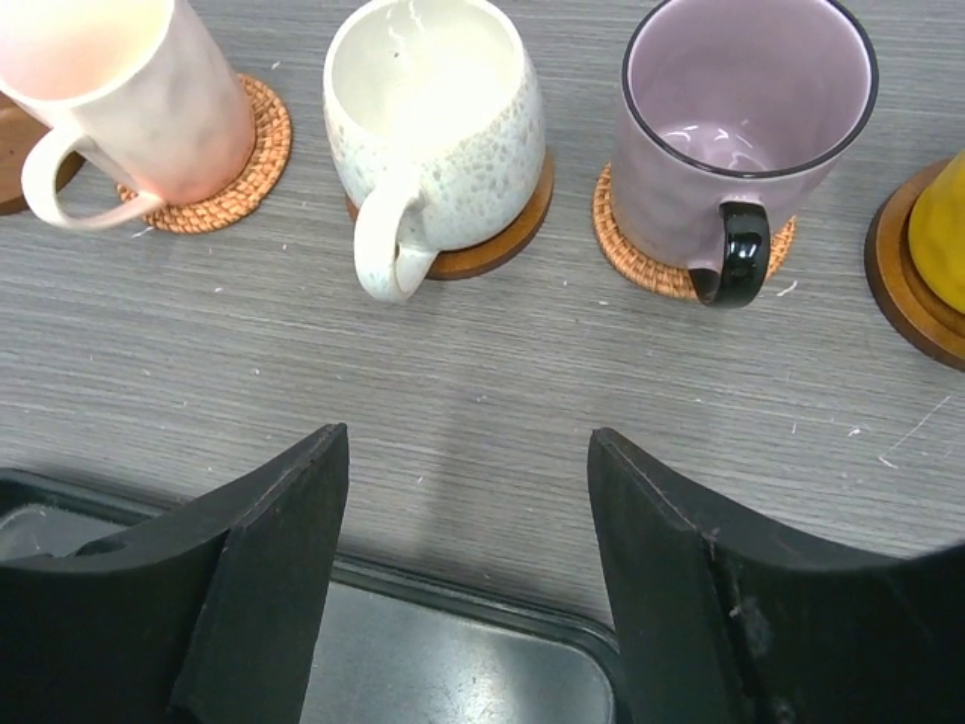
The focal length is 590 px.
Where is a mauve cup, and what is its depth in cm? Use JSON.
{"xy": [748, 94], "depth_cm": 26.6}
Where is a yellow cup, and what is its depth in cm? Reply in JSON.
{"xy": [937, 227], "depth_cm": 24.7}
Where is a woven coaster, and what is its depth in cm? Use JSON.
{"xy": [238, 199], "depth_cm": 32.6}
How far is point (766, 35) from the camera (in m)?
0.236
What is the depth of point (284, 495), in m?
0.101
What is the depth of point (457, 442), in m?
0.282
